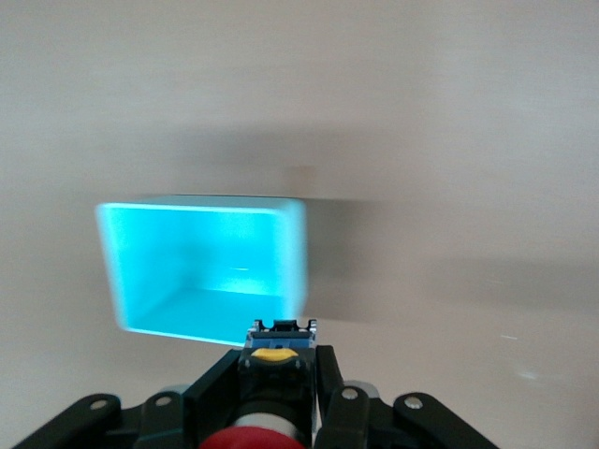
Measured from the camera, the glossy blue box at (141, 282) is 30.8 cm away.
Pixel (401, 20) lies at a distance from the glossy blue box at (141, 282) of about 28.9 cm.
Relative to the camera, pixel (170, 119) sits at a depth of 32.0 cm.
From where the picture was taken, pixel (261, 117) is about 30.0 cm away.
By my estimate, pixel (333, 114) is 28.6 cm from the camera.
The distance of pixel (170, 119) from pixel (53, 387) is about 38.7 cm.
Pixel (53, 387) has a depth from the camera of 45.9 cm.
Pixel (333, 114) and pixel (367, 413) are 23.0 cm apart.
